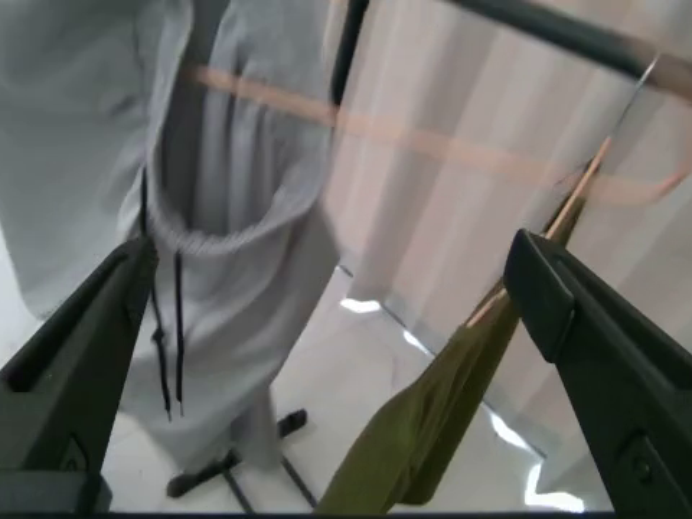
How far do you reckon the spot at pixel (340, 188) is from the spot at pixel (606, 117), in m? 0.889 m.
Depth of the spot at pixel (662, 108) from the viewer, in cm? 92.8 cm.
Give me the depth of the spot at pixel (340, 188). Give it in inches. 67.1 in.
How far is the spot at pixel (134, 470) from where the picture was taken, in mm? 1081 mm.
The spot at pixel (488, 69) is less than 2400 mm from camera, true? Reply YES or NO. YES.
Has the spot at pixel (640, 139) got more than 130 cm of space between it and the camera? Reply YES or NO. NO.
